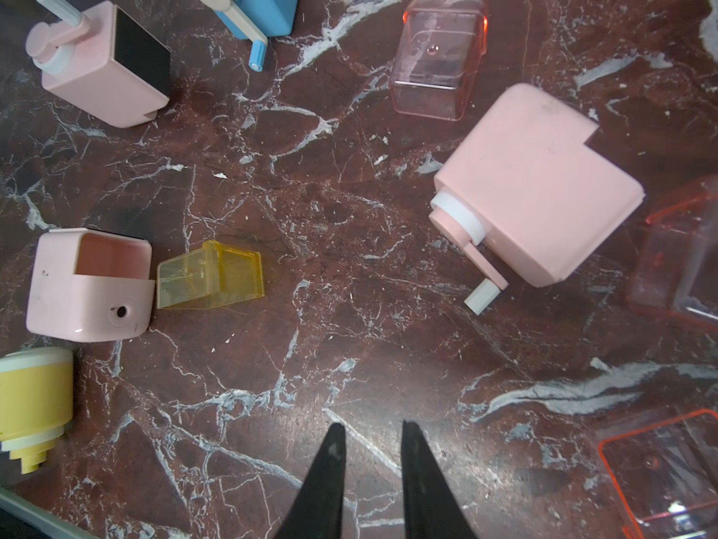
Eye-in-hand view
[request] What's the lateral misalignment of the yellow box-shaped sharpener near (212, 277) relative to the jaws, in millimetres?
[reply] 103 mm left.
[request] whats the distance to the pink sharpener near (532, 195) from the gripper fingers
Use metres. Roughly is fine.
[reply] Roughly 0.12 m.
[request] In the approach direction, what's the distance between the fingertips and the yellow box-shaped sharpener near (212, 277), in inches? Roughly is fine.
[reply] Around 4 in to go.
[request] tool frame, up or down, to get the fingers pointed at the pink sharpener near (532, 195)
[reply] Move the gripper up.
